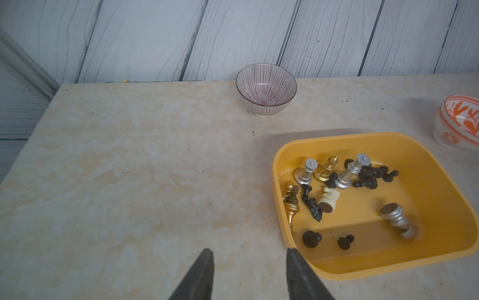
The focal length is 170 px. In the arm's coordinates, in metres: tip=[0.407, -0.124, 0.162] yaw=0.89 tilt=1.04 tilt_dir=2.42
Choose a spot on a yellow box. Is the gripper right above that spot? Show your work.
Yellow box: pixel (424, 190)
Spot straight below the gripper: (235, 263)
Gap right in the picture ~ 0.280 m
Gap up in the picture ~ 0.086 m
Picture right, in the arm's axes = (cos(yaw), sin(yaw)) = (cos(0.89), sin(0.89)) = (0.629, 0.777)
Picture up, in the arm's axes = (-sin(yaw), cos(yaw)) = (-0.777, 0.629)
Move = gap right * picture right + gap up * picture up = 0.280 * (0.629, 0.777) + 0.086 * (-0.777, 0.629) = (0.109, 0.272) m
Goal = tip + move = (0.407, -0.124) + (0.109, 0.272) = (0.516, 0.148) m
Distance to move = sqrt(0.109**2 + 0.272**2) = 0.293 m
Lined up (within 0.02 m)? 0.293 >= 0.02, so no
